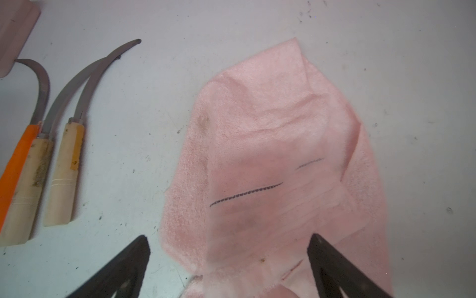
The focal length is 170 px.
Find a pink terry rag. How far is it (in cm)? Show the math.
Pixel: (319, 187)
Edge pixels: (174, 176), (375, 163)
Size in pixels = √((375 − 174)² + (176 − 163)²) = 201 px
True size ≈ 23.8 cm
Depth = focal length × true size / size in pixels = 170 × 23.8 / 201 = 20.1 cm
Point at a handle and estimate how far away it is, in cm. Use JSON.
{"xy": [62, 190], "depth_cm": 21.0}
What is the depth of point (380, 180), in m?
0.183
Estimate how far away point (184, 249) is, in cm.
18.7
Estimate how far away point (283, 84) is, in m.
0.228
